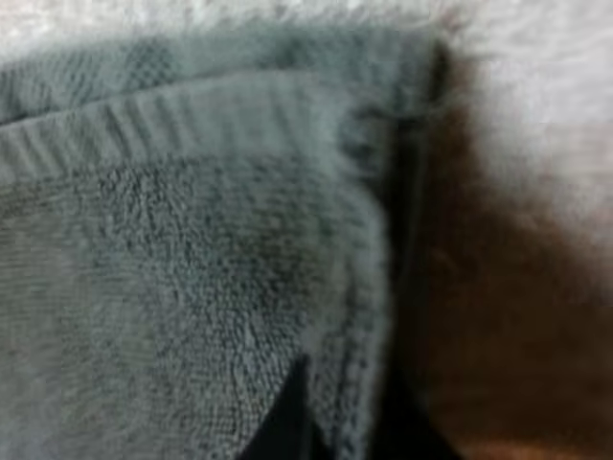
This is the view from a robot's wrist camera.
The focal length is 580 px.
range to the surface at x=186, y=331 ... 16.5 cm
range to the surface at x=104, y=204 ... 16.5 cm
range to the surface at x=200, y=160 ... 14.5 cm
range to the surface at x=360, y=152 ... 12.3 cm
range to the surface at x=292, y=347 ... 14.8 cm
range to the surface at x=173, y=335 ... 16.7 cm
